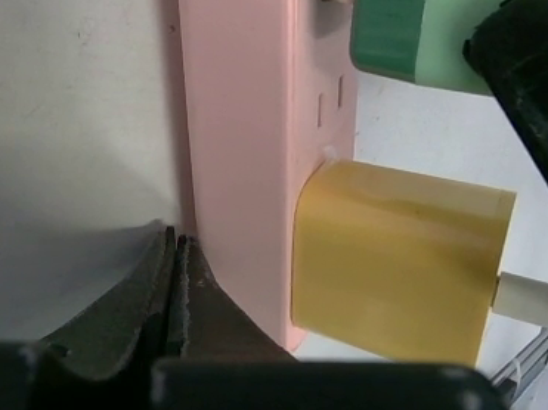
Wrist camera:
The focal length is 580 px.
I'd like the distance from the camera to point (437, 235). Answer in metres. Number only.
Answer:
0.118
What depth would a depth sensor at the camera report for point (460, 266), in metres? Number only.
Answer:
0.117
Roughly how far is point (437, 235) from the strip at (232, 40) in the actual scene, in metres? Number only.
Answer:
0.056
